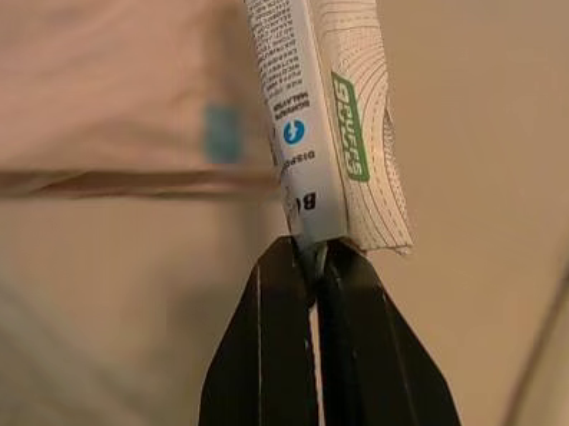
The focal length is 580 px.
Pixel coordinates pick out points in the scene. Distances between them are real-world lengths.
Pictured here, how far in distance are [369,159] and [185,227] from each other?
25.9 cm

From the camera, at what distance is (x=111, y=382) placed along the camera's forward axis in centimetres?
38.0

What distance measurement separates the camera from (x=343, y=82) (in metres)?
0.111

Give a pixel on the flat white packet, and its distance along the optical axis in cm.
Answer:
(305,58), 10.6 cm

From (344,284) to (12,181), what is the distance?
0.319 m

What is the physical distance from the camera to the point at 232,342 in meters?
0.080

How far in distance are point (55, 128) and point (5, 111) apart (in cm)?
2.6

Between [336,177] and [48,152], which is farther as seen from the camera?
[48,152]

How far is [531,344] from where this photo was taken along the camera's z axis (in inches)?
14.95

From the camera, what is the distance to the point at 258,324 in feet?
0.262

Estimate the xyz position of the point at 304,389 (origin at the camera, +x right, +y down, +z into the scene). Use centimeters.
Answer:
(0.2, 2.1, 7.2)

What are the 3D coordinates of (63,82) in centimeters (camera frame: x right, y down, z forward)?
(-10.8, -6.4, 27.6)

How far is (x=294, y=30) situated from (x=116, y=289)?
0.902ft

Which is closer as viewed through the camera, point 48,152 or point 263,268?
point 263,268

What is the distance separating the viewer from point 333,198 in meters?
0.102

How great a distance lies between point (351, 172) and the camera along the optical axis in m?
0.106

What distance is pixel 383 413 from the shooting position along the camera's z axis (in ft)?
0.229

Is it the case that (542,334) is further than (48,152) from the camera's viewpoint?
Yes
